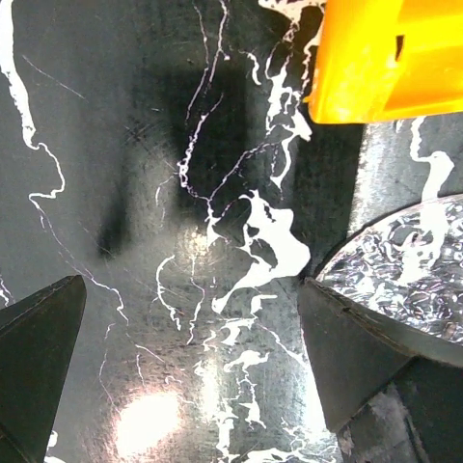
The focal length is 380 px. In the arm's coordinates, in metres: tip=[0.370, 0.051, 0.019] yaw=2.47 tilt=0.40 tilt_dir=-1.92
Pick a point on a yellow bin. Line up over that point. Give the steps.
Yellow bin: at (397, 58)
Spot straight below the gripper: (192, 272)
Offset right in the picture ≈ 0.045 m
Offset up in the picture ≈ 0.085 m
Picture right, in the arm's axes = (cos(yaw), sin(yaw)) = (cos(2.47), sin(2.47)) = (-0.783, 0.622)
Picture up, in the arm's axes = (-sin(yaw), cos(yaw)) = (-0.622, -0.783)
Move = offset right * picture right + offset up * picture up = 0.045 * (-0.783, 0.622) + 0.085 * (-0.622, -0.783) = (-0.088, -0.039) m
Goal = tip + move = (0.370, 0.051) + (-0.088, -0.039) = (0.282, 0.012) m
Length of the move = sqrt((-0.088)^2 + (-0.039)^2) = 0.096 m
Lined up already (within 0.02 m)? 0.096 >= 0.02, so no
